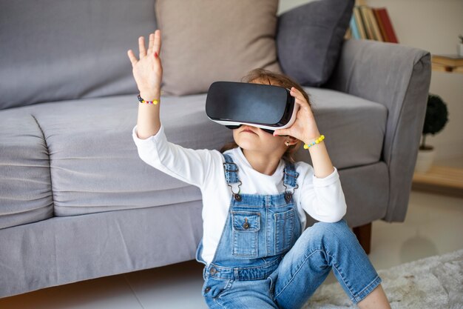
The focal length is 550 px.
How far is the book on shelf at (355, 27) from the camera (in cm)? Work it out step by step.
Edge pixels: (352, 14), (358, 39)
Real span ≈ 11.8 cm
Span in the image = sqrt((358 - 352)^2 + (39 - 14)^2) = 26 px
Depth = focal length * real span / span in the image = 550 * 11.8 / 26 = 249.6 cm
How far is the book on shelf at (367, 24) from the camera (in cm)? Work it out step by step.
Edge pixels: (364, 5), (369, 39)
Real span ≈ 15.8 cm
Span in the image = sqrt((369 - 364)^2 + (39 - 5)^2) = 34 px
Depth = focal length * real span / span in the image = 550 * 15.8 / 34 = 255.6 cm
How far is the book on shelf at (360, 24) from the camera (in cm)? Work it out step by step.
Edge pixels: (355, 6), (364, 39)
Real span ≈ 15.7 cm
Span in the image = sqrt((364 - 355)^2 + (39 - 6)^2) = 34 px
Depth = focal length * real span / span in the image = 550 * 15.7 / 34 = 254.0 cm
